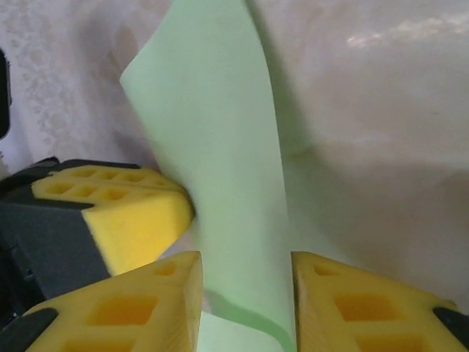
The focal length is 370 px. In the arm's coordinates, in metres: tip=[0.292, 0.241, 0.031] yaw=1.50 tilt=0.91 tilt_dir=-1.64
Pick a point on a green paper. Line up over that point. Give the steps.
Green paper: pixel (196, 85)
Where the gripper would land: (303, 234)
Offset right in the picture ≈ -0.048 m
Offset up in the picture ≈ 0.032 m
Picture right, in the arm's axes = (cos(yaw), sin(yaw)) = (cos(1.50), sin(1.50)) = (0.071, 0.997)
Picture up, in the arm's axes = (-sin(yaw), cos(yaw)) = (-0.997, 0.071)
Move = offset right · picture right + offset up · picture up = -0.048 · (0.071, 0.997) + 0.032 · (-0.997, 0.071) = (-0.035, -0.046) m
Target = tip + move = (0.292, 0.241) + (-0.035, -0.046) = (0.257, 0.195) m
Length of the move = √((-0.035)² + (-0.046)²) = 0.058 m
Lined up already (within 0.02 m)? 0.058 ≥ 0.02, so no
